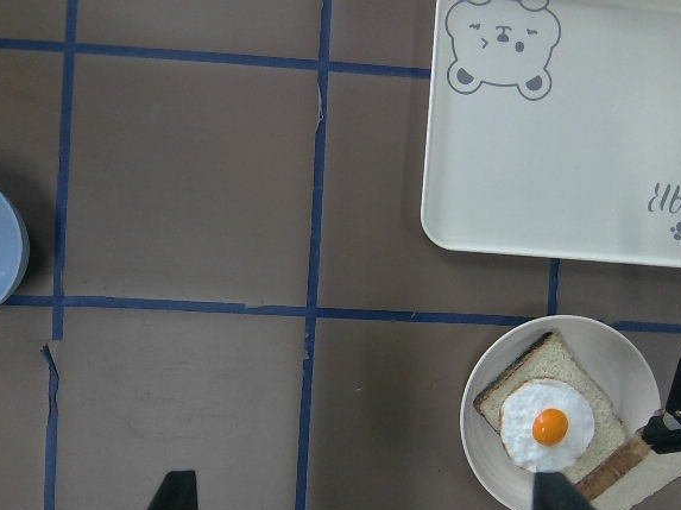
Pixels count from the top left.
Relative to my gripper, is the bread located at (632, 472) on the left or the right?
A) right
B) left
A)

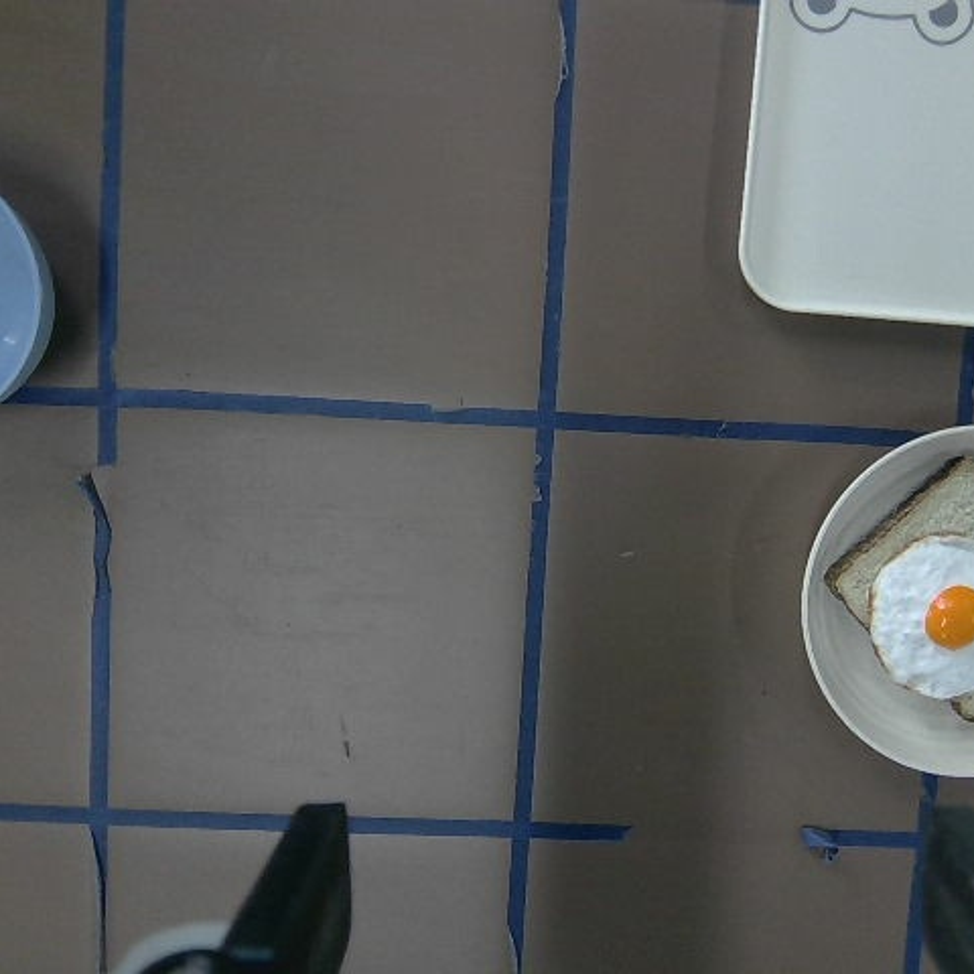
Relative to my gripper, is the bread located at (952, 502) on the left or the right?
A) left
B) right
B)

